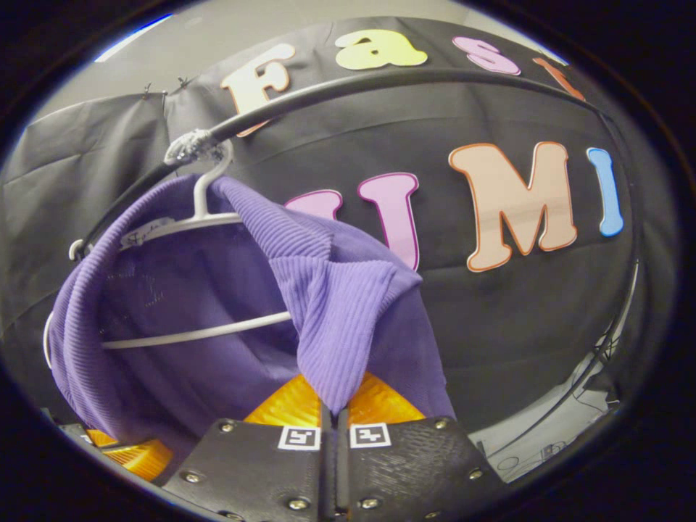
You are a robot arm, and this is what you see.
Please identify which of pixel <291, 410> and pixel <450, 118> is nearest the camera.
Pixel <291, 410>.
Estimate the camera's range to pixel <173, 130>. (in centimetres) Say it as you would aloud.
Forty-three centimetres.
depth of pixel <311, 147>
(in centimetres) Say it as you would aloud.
Forty-six centimetres.
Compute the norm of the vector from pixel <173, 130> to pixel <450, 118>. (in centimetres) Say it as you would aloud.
Seventy-three centimetres.
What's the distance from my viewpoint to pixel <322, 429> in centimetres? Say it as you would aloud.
Six centimetres.
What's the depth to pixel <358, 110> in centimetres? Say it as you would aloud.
Forty centimetres.
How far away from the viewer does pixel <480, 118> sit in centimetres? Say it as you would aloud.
Thirty-four centimetres.
